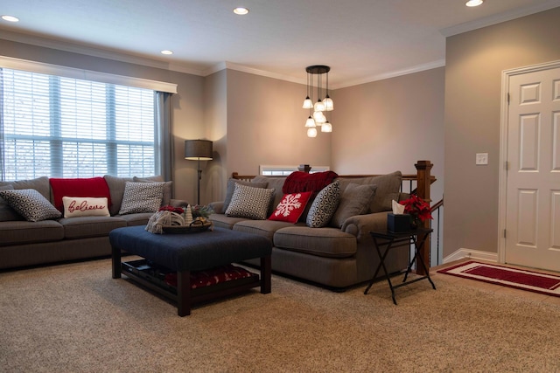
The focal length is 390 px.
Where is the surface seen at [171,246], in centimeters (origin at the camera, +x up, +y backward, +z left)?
(-40, -262, 72)

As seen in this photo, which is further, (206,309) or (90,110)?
(90,110)

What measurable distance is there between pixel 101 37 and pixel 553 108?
15.9ft

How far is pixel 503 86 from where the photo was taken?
13.0ft

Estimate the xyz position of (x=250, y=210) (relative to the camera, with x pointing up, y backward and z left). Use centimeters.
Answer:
(-26, -423, 31)

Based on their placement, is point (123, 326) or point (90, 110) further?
point (90, 110)

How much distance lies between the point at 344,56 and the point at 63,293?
169 inches

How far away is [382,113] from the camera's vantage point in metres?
6.29

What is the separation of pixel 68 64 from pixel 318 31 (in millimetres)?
3098

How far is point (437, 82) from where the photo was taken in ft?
18.4

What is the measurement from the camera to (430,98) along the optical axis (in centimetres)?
566

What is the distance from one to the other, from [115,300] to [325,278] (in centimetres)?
156

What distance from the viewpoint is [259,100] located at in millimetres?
6062

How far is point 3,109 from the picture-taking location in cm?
446

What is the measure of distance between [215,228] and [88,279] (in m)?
1.21

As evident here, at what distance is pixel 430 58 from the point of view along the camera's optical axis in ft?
17.8

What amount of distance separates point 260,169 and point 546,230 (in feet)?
12.3

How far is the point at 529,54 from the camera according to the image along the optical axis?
149 inches

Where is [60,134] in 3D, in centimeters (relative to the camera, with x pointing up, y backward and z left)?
(65, -488, 272)

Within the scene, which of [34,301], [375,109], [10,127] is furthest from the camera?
[375,109]

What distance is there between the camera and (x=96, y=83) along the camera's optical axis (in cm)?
516

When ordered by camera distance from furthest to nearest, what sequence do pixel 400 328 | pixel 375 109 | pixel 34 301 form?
pixel 375 109 > pixel 34 301 > pixel 400 328

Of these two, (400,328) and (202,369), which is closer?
(202,369)
